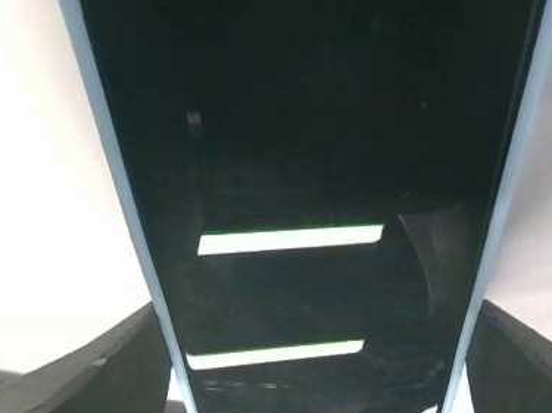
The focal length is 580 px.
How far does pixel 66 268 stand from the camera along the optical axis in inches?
6.92

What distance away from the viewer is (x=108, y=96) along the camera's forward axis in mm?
98

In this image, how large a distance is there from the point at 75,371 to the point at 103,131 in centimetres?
4.2

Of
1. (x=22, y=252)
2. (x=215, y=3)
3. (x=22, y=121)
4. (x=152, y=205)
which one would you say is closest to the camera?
(x=215, y=3)

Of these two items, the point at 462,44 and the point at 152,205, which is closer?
the point at 462,44

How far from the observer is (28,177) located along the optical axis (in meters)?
0.152

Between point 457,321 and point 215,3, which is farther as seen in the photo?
point 457,321

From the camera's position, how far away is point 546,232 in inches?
5.06

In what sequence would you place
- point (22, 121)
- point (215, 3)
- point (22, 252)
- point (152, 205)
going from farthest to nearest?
point (22, 252) → point (22, 121) → point (152, 205) → point (215, 3)

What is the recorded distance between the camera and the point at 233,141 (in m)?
0.102

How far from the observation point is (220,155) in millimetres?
104

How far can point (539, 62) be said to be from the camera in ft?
0.300

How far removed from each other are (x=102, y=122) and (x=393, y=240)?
58mm

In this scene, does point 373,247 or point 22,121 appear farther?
point 22,121

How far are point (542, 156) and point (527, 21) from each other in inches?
1.50

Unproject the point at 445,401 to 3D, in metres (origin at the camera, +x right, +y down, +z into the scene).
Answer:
(0.045, 0.052, 0.147)

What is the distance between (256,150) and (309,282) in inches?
1.35

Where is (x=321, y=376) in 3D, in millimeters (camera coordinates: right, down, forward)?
(11, 43, 141)

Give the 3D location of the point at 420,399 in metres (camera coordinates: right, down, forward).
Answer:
(0.038, 0.051, 0.146)

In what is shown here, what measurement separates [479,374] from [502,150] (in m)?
0.056

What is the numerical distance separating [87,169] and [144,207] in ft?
0.137

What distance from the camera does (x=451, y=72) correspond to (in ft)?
0.301

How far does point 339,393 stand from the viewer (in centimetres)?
14.5
